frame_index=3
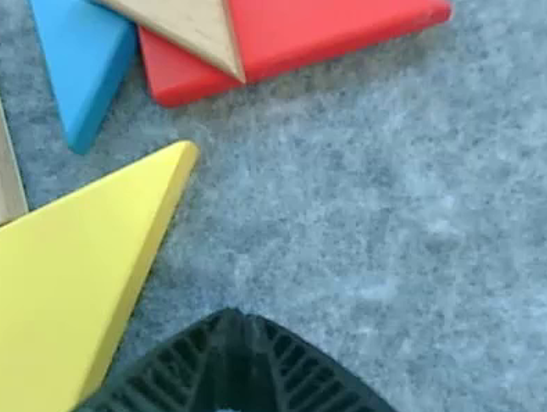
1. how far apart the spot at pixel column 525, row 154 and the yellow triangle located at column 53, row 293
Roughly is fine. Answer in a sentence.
I'd say 109 millimetres.
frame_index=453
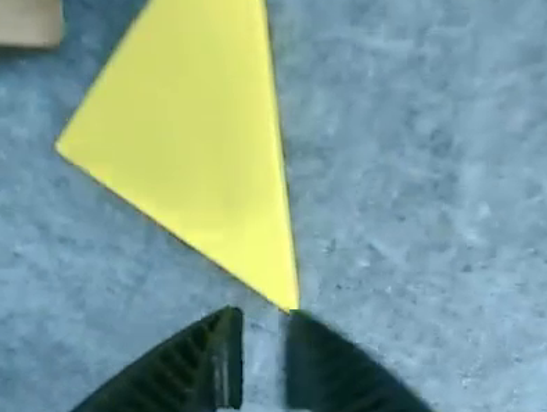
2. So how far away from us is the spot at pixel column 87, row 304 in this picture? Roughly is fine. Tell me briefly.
Roughly 169 millimetres.
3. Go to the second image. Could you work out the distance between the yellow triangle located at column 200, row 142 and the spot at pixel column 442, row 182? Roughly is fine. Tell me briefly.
~58 millimetres
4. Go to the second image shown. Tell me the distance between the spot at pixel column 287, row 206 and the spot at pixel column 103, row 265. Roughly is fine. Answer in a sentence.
I get 52 millimetres.
